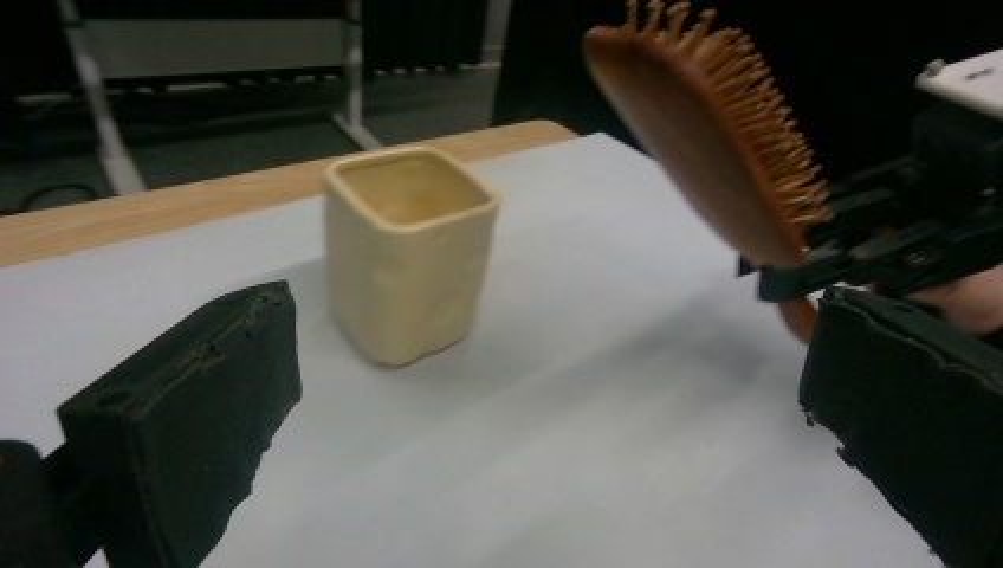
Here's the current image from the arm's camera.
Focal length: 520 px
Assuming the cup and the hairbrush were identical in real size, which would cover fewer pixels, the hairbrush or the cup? the cup
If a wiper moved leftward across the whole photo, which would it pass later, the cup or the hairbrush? the cup
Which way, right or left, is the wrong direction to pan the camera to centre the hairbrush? left
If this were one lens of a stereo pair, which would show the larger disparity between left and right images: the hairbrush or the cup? the hairbrush
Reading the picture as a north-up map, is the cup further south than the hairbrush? yes
